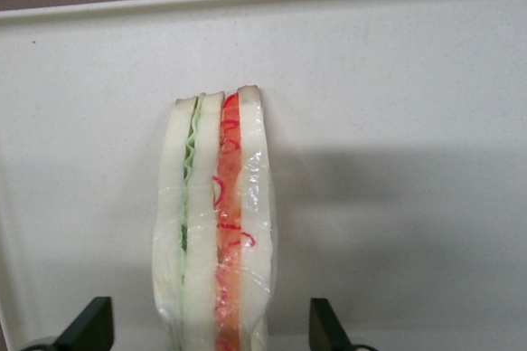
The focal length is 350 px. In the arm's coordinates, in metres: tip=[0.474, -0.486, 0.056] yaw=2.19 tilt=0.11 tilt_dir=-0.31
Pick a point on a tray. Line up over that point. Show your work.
Tray: at (399, 106)
Spot straight below the gripper: (214, 304)
Offset right in the image ~ 0.094 m
Offset up in the image ~ 0.089 m
Image right, in the arm's axes = (cos(yaw), sin(yaw)) = (cos(2.19), sin(2.19)) = (-0.580, 0.814)
Image up, in the arm's axes = (-sin(yaw), cos(yaw)) = (-0.814, -0.580)
Move = offset right * image right + offset up * image up = 0.094 * (-0.580, 0.814) + 0.089 * (-0.814, -0.580) = (-0.127, 0.025) m
Target = tip + move = (0.474, -0.486) + (-0.127, 0.025) = (0.347, -0.461) m
Distance to move = sqrt((-0.127)**2 + 0.025**2) = 0.129 m
Lined up before moving (within 0.02 m)? 0.129 >= 0.02, so no
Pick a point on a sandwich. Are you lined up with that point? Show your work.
Sandwich: at (216, 241)
Spot straight below the gripper: (214, 304)
Offset right in the image ~ 0.005 m
Offset up in the image ~ 0.038 m
Image right, in the arm's axes = (cos(yaw), sin(yaw)) = (cos(2.19), sin(2.19)) = (-0.580, 0.814)
Image up, in the arm's axes = (-sin(yaw), cos(yaw)) = (-0.814, -0.580)
Move = offset right * image right + offset up * image up = 0.005 * (-0.580, 0.814) + 0.038 * (-0.814, -0.580) = (-0.034, -0.018) m
Target = tip + move = (0.474, -0.486) + (-0.034, -0.018) = (0.440, -0.504) m
Distance to move = sqrt((-0.034)**2 + (-0.018)**2) = 0.038 m
Lined up (within 0.02 m)? 0.038 >= 0.02, so no
